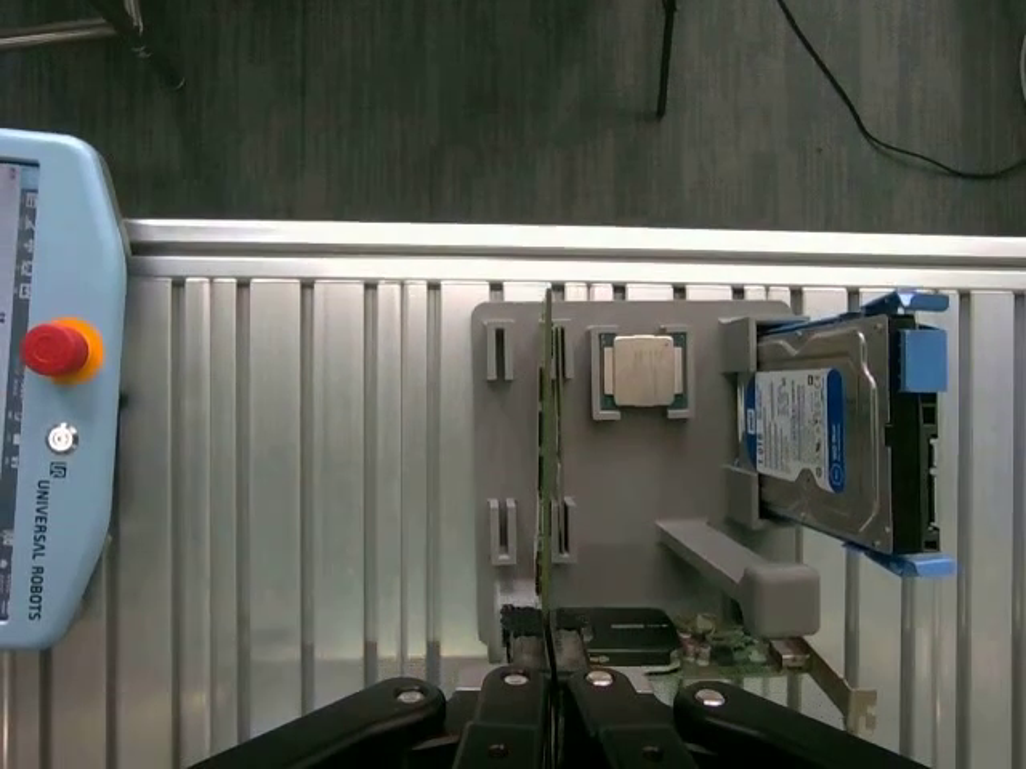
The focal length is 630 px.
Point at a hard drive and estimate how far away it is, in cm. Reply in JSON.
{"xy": [839, 399], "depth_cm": 29.3}
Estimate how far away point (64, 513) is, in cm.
35.5
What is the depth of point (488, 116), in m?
1.247
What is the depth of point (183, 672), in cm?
39.1
